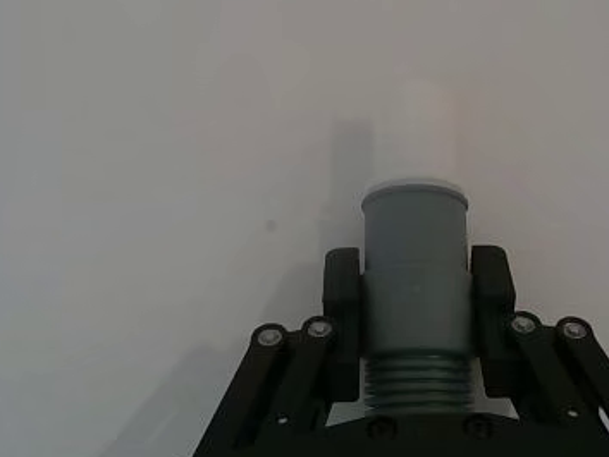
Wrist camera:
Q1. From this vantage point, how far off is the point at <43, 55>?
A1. 0.20m

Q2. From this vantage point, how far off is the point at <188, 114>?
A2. 0.20m

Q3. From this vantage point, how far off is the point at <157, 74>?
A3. 0.20m

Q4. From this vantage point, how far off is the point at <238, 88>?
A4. 0.20m

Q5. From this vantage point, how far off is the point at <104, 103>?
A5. 0.20m

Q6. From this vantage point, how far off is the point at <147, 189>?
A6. 0.19m

